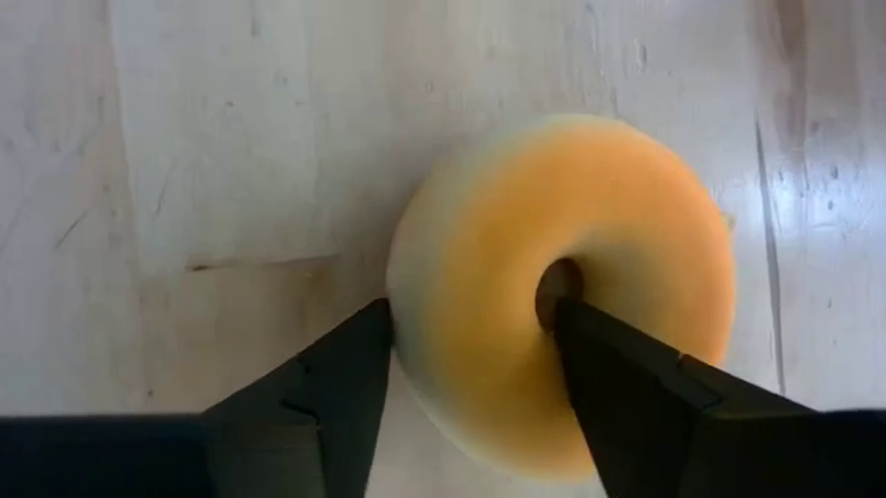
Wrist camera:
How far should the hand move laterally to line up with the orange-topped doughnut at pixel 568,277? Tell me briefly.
About 0.8 in right, I think.
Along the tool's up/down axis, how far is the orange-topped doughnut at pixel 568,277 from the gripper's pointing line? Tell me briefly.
Around 0.4 in up, I think.
